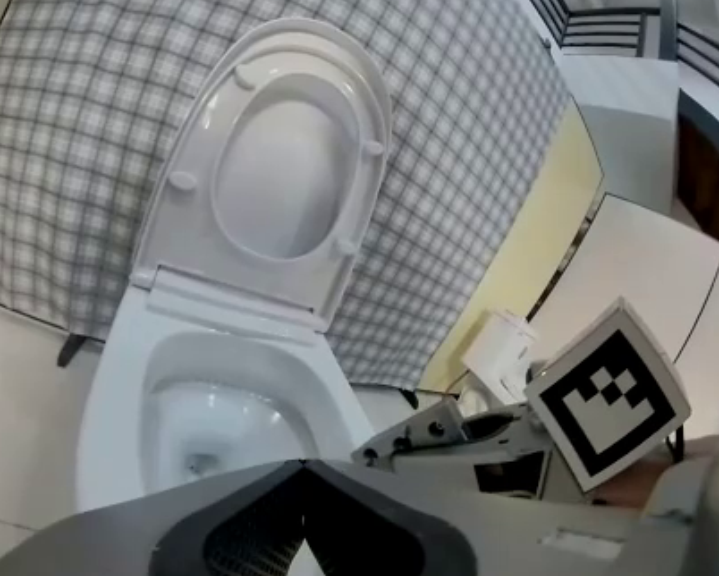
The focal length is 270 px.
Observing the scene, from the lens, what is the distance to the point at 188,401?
365 millimetres

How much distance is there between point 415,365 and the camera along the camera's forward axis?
131.4 centimetres

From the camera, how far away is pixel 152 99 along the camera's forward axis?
43.7 cm

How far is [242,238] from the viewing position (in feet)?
1.47

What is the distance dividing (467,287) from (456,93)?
75.5 centimetres

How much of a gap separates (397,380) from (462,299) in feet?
1.59

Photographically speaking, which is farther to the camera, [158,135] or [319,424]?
[158,135]

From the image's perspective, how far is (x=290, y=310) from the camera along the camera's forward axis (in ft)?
1.59

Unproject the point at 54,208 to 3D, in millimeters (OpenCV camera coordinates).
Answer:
(-721, -229, 391)

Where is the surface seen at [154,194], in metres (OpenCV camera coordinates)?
(-0.282, -0.145, 0.306)

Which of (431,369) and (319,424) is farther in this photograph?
(431,369)

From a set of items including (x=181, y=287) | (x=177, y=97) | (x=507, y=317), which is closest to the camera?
(x=181, y=287)

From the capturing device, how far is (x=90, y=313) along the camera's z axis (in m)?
0.52

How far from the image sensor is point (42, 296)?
1.415ft

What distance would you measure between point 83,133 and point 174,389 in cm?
63.7

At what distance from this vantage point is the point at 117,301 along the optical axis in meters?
0.55

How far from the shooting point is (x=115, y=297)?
54.6 cm

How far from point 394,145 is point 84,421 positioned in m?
0.87

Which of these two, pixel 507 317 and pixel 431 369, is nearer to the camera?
pixel 507 317

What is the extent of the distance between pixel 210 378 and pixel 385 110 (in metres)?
0.60

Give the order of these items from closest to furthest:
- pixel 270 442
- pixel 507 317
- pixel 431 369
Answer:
pixel 270 442
pixel 507 317
pixel 431 369

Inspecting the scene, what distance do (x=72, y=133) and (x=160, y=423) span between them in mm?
691

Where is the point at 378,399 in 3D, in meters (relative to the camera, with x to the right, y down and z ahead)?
(0.104, 0.528, 1.242)
